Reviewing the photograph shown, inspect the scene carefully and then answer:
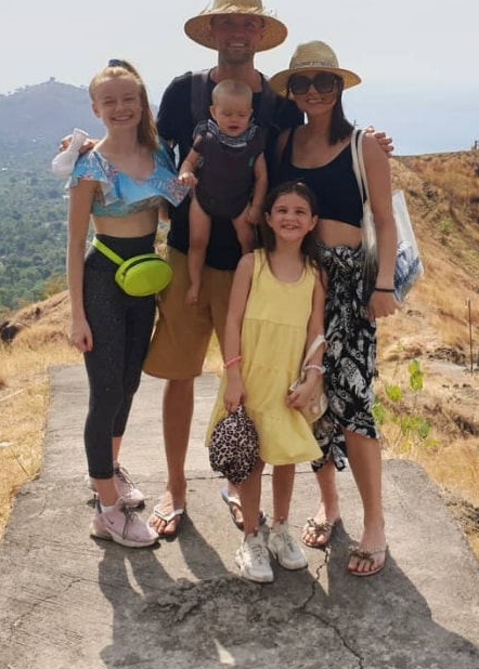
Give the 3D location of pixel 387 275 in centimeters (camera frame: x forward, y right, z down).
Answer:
(299, 54, -22)

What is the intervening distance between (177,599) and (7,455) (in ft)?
8.32

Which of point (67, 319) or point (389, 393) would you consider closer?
point (389, 393)

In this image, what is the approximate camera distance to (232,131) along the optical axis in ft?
9.70

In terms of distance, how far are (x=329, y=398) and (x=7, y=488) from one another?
7.30ft

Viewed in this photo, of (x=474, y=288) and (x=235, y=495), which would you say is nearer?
(x=235, y=495)

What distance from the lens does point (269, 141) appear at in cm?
315

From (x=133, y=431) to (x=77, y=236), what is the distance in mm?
2293

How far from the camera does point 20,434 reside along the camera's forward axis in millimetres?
5617

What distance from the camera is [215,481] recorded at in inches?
158

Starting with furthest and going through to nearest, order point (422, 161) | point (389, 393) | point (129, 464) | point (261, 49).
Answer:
point (422, 161), point (389, 393), point (129, 464), point (261, 49)

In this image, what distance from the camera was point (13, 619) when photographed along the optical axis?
283 centimetres

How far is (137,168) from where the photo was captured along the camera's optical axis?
3.06m

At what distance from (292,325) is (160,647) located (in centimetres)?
119

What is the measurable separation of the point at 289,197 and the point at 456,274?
24801 mm

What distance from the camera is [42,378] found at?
25.3 ft

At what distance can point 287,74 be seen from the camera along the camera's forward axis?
9.76 feet

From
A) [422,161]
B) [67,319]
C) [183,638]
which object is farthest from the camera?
[422,161]

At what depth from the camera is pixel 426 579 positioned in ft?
10.2

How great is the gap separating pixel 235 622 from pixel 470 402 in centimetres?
881

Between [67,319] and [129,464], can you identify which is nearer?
[129,464]

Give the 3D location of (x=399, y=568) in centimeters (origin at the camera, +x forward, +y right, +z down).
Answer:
(319, 62, 92)

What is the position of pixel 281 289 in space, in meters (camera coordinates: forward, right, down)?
(2.97, 0.15, -0.16)
